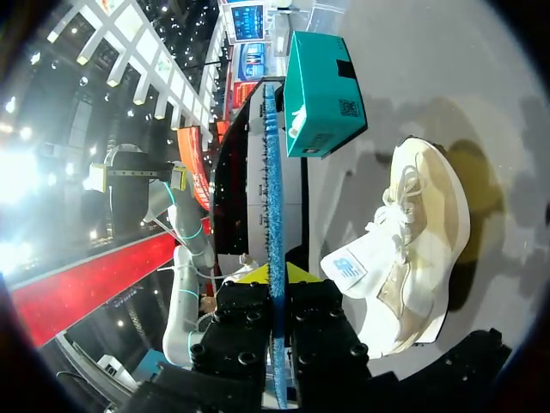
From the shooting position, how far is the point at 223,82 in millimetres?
6799

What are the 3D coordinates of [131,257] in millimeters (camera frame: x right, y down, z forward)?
(-4224, 1704, 3719)

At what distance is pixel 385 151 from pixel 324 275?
1.868ft

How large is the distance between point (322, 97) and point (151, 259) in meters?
6.34

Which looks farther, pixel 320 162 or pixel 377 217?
pixel 320 162

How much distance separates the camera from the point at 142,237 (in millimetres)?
4503

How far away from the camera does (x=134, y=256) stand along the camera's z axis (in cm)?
386.5

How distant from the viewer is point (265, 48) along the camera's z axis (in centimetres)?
584.6

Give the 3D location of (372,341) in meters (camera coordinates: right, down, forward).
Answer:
(0.118, 0.180, 0.153)

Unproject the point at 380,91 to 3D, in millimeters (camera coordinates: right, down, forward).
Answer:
(195, -204, 267)

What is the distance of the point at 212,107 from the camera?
689.1cm

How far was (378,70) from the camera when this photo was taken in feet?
0.82

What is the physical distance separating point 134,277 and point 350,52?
19.967 ft

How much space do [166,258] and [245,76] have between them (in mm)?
7686

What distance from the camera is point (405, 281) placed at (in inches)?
5.22

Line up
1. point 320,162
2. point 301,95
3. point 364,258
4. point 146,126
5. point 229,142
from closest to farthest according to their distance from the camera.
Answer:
point 364,258 → point 301,95 → point 320,162 → point 229,142 → point 146,126

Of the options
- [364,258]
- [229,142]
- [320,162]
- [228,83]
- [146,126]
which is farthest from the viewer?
[228,83]

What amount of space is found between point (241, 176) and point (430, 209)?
2.66 m

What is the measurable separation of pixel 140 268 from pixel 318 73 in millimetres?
6089

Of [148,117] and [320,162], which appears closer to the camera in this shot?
[320,162]

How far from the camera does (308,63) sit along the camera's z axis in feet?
1.09

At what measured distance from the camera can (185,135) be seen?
5933 millimetres

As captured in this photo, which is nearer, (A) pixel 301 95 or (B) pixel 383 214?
(B) pixel 383 214
